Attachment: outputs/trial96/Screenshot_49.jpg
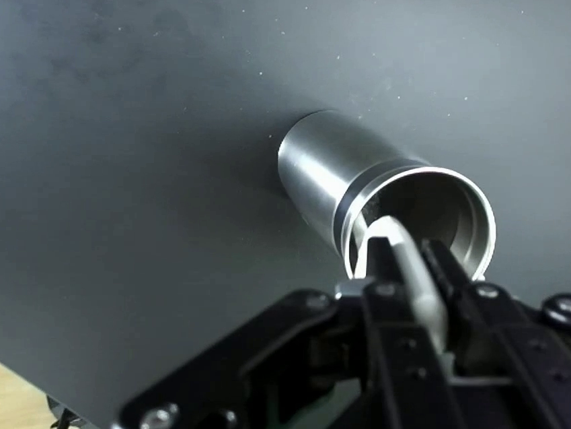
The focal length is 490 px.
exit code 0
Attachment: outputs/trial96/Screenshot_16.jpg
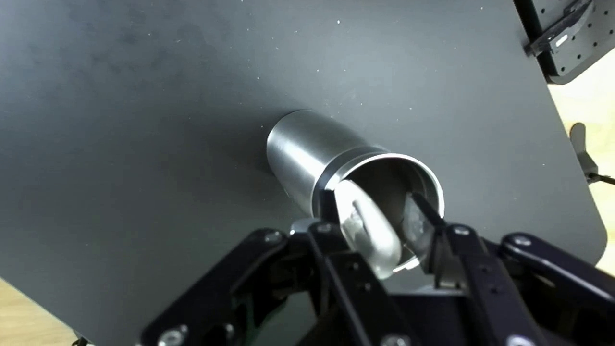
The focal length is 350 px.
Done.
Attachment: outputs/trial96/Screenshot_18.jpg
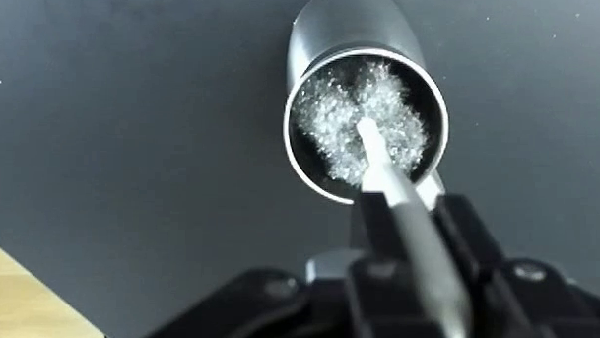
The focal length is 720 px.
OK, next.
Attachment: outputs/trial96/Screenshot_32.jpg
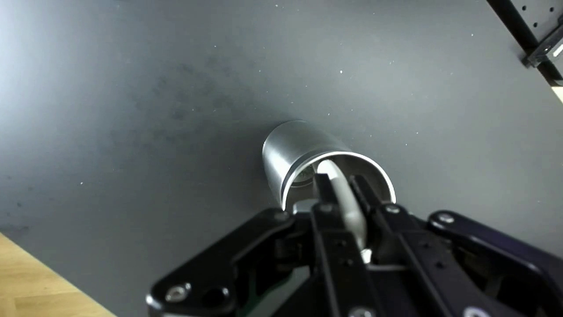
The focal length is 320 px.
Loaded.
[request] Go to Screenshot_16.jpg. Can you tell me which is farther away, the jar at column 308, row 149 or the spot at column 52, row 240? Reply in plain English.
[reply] My answer is the spot at column 52, row 240.
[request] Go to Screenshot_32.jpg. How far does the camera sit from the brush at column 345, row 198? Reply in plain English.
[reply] The camera is 0.149 m from the brush at column 345, row 198.
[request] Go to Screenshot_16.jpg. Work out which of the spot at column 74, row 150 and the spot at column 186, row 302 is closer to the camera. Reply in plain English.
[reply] The spot at column 186, row 302 is in front.
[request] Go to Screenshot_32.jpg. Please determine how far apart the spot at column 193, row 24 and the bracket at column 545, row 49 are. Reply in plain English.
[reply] It comes to 0.476 m.
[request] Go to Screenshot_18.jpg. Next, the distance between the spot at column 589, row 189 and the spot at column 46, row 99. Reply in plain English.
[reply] It comes to 0.474 m.
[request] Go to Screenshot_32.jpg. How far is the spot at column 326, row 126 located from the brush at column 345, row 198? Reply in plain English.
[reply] Best guess: 0.319 m.
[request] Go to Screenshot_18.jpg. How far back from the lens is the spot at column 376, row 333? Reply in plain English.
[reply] About 0.102 m.
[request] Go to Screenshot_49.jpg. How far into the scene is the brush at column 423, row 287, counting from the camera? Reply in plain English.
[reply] I'd say 0.138 m.
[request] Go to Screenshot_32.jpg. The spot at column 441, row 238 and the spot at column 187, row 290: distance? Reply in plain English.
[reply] About 0.088 m apart.
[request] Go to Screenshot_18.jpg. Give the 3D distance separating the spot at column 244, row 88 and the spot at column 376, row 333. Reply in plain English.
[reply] They're about 0.514 m apart.
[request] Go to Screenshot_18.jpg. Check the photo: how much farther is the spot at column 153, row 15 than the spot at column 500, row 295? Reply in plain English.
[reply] By about 0.460 m.
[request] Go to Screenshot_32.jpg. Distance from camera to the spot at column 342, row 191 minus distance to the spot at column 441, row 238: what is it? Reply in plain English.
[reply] The spot at column 342, row 191 sits 0.040 m further back.
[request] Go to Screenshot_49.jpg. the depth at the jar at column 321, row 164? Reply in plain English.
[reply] About 0.336 m from the camera.
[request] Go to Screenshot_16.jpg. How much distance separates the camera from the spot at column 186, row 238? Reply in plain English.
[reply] It's roughly 0.441 m from the lens.
